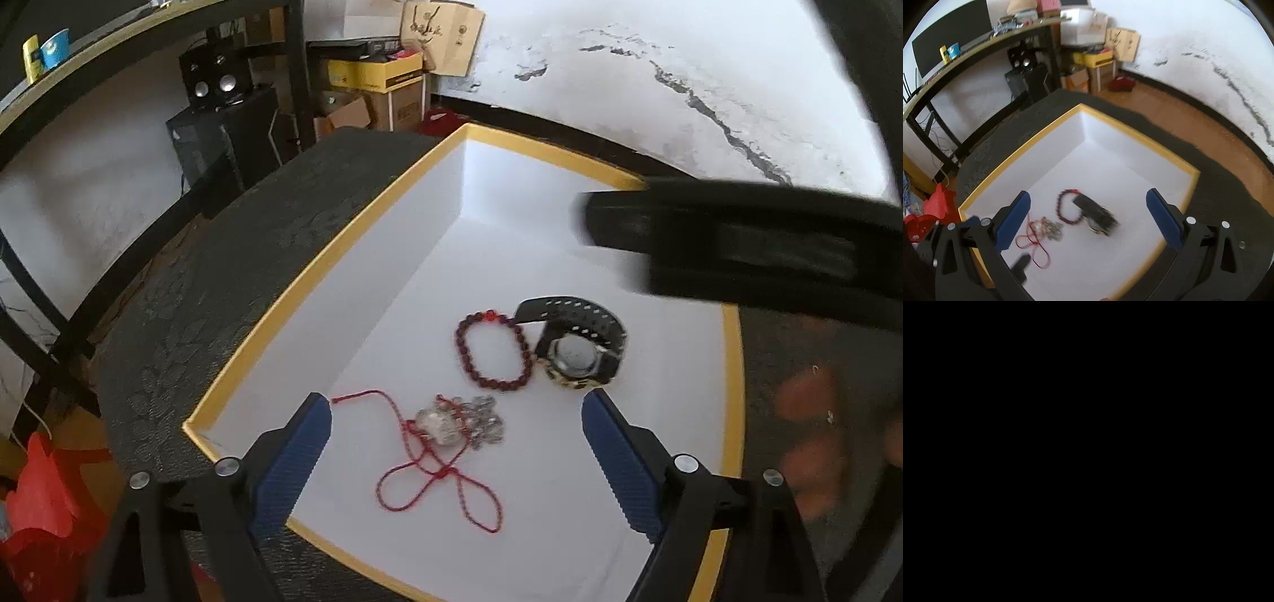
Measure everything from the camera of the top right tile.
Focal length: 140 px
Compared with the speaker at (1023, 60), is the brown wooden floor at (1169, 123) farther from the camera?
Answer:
Yes.
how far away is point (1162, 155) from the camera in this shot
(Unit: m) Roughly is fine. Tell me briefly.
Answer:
Around 0.19 metres.
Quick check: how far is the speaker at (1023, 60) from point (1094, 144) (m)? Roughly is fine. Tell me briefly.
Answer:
Around 0.86 metres.
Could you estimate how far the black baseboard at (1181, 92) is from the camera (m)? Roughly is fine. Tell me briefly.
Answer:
Estimated at 1.10 metres.
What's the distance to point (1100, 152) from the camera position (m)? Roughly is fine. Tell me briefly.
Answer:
0.32 metres from the camera.
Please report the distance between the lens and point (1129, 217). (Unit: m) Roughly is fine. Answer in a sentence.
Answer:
Its depth is about 0.23 metres.
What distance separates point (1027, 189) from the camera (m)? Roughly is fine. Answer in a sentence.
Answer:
It's about 0.27 metres away.
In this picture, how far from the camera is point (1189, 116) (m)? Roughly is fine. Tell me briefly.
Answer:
Around 1.03 metres.
